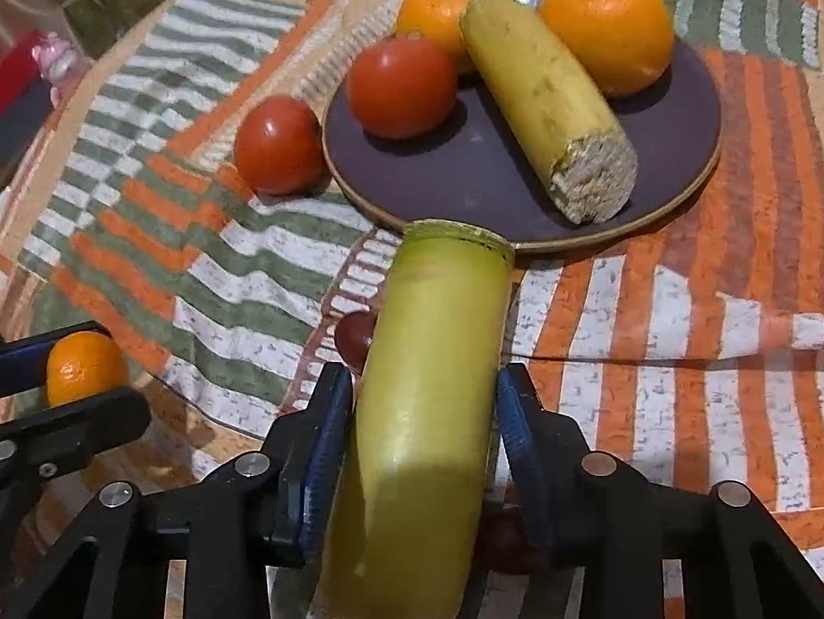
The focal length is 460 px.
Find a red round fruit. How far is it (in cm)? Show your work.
Pixel: (402, 85)
Edge pixels: (348, 98), (457, 76)
Size in pixels = √((457 − 348)² + (98 − 76)²) = 111 px
True size ≈ 4.9 cm
Distance = focal length × true size / size in pixels = 460 × 4.9 / 111 = 20.3 cm
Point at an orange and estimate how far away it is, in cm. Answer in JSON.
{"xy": [610, 20], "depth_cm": 16.6}
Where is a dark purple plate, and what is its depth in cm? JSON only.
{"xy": [464, 172], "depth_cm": 19.5}
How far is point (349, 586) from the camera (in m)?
0.083
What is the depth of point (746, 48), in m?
0.219
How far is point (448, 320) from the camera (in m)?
0.111
